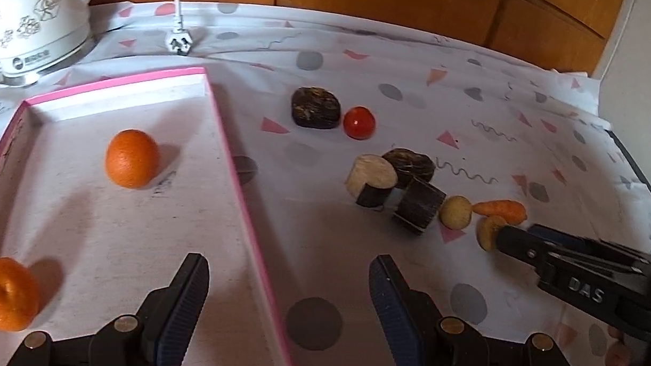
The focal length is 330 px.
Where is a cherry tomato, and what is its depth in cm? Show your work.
Pixel: (359, 122)
Endpoints: (359, 106), (359, 139)
Size in pixels = 139 - 106 = 33 px
Real size: about 2.9 cm
Depth = focal length * real size / size in pixels = 330 * 2.9 / 33 = 29.0 cm
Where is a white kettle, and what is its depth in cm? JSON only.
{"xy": [32, 30], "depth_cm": 26.9}
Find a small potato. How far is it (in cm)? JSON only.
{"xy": [456, 211], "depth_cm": 21.0}
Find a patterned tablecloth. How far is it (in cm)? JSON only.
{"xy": [397, 67], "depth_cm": 35.6}
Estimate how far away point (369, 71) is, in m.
0.353
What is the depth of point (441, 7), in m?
0.445
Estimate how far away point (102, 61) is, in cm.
29.8
